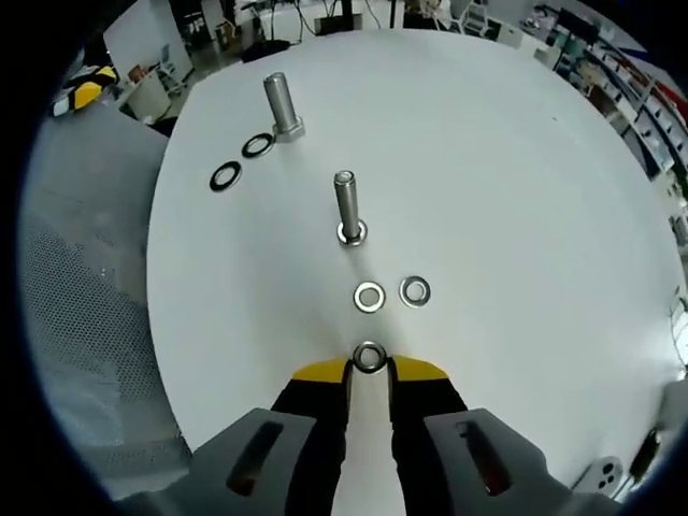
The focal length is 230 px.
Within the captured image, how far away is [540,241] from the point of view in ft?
0.481

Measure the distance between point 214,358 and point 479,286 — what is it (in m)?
0.188

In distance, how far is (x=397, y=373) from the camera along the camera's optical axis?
89mm

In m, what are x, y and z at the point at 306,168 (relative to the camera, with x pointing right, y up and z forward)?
(-0.044, 0.073, 0.173)

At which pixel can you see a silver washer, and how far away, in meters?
[370, 357], 0.124 meters

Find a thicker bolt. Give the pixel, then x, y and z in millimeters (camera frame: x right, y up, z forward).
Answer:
[282,105], at (-67, 128, 152)

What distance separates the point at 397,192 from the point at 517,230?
10.3 centimetres

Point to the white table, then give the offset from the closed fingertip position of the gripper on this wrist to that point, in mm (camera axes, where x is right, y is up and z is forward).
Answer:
[516, 194], offset (127, 112, 35)

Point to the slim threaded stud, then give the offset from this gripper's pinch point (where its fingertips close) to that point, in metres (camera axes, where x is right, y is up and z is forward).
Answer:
[345, 204], offset (-0.019, 0.081, -0.020)

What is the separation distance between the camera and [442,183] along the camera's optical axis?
165 mm

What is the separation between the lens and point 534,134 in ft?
0.653

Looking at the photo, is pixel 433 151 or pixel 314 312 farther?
pixel 433 151

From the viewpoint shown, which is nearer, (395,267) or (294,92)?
(395,267)

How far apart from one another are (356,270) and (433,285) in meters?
0.050

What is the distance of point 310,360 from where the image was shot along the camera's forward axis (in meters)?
0.123

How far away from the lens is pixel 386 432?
10.6 cm

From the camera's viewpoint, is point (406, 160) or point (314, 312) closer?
point (314, 312)

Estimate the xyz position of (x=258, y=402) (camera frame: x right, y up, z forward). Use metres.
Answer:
(-0.066, -0.093, 0.113)

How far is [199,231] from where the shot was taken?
15.6cm

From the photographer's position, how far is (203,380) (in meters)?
0.116

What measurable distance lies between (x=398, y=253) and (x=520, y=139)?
220 millimetres
